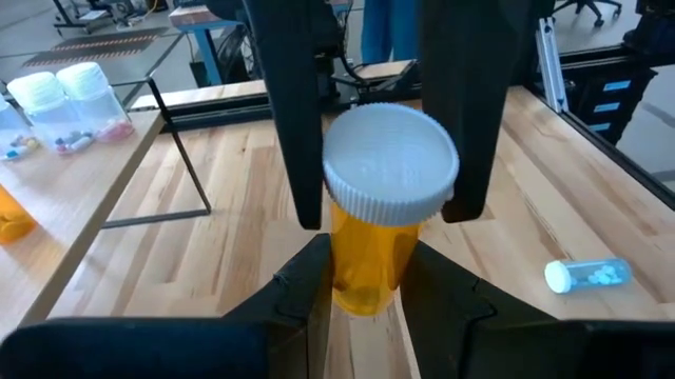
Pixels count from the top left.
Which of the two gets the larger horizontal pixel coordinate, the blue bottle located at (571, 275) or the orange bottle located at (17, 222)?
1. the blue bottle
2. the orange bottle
1. the blue bottle
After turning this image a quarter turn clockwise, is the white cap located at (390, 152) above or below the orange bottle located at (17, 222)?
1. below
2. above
1. below
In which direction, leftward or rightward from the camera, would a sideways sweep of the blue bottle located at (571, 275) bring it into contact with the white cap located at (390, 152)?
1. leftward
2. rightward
1. leftward
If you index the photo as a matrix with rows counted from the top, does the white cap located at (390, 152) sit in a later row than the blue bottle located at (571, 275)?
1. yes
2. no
2. no
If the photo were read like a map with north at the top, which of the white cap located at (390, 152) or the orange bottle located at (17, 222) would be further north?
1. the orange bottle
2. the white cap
2. the white cap
